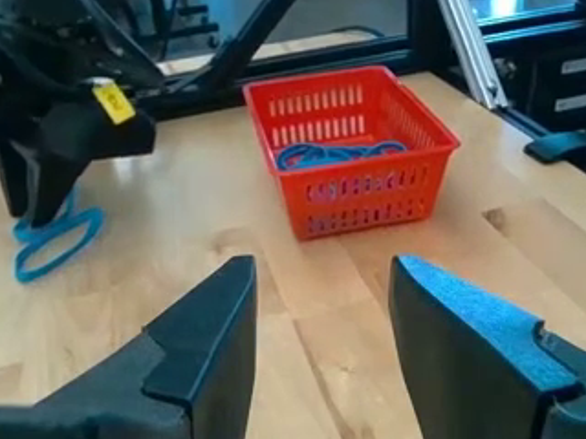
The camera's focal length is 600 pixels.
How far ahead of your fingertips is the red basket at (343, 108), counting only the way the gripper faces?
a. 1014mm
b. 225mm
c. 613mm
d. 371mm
d. 371mm
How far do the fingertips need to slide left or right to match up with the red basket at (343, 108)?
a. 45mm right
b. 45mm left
a. 45mm right
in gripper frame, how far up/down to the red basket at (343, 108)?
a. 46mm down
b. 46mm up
a. 46mm down
